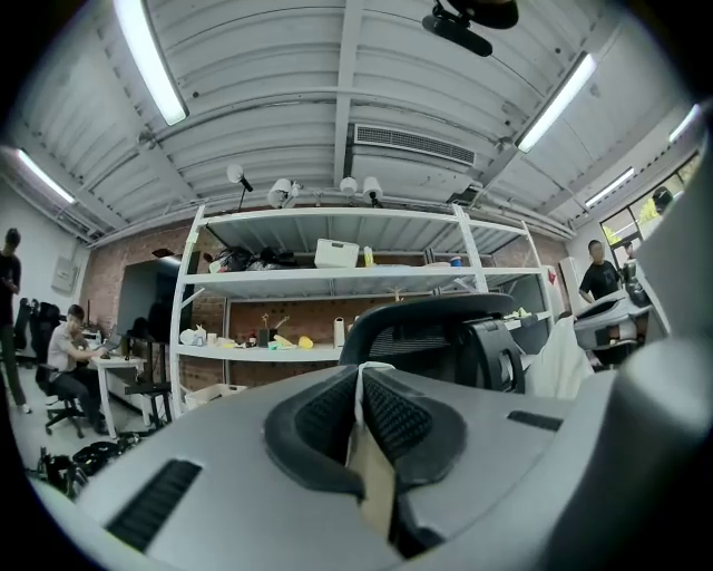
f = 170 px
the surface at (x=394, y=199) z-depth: 170 cm
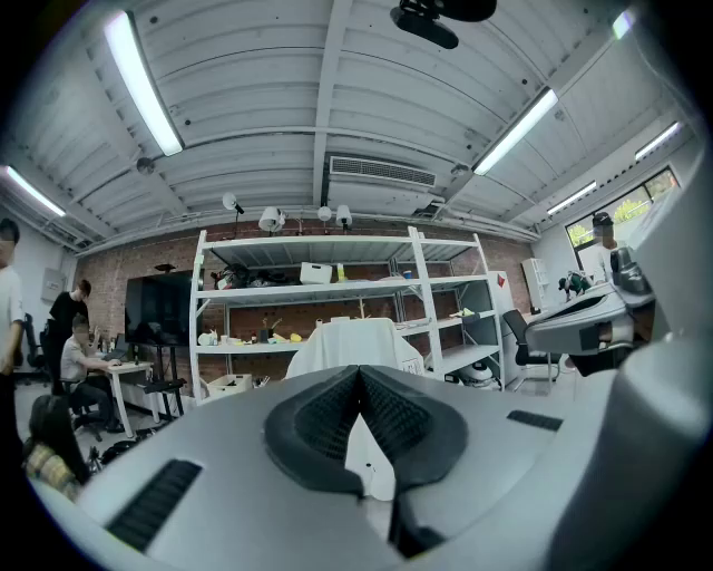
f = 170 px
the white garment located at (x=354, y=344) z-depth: 53 cm
